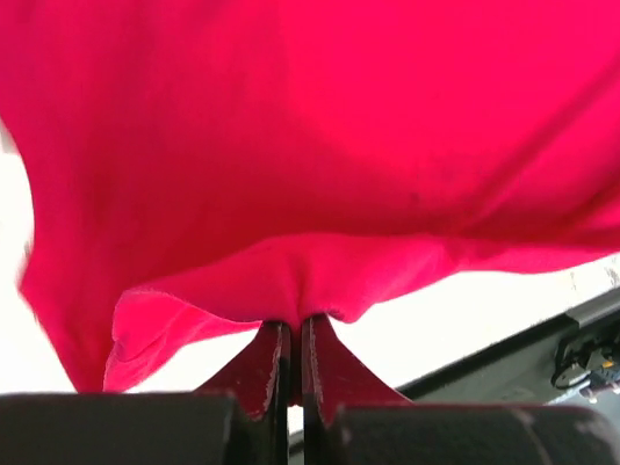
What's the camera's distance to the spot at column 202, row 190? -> The spot at column 202, row 190 sits about 10 inches away.
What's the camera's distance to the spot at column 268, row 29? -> The spot at column 268, row 29 sits about 9 inches away.
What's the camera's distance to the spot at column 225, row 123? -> The spot at column 225, row 123 sits about 9 inches away.
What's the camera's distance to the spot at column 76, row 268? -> The spot at column 76, row 268 sits about 9 inches away.
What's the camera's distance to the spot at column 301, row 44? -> The spot at column 301, row 44 sits about 9 inches away.
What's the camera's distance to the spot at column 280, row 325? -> The spot at column 280, row 325 sits about 4 inches away.
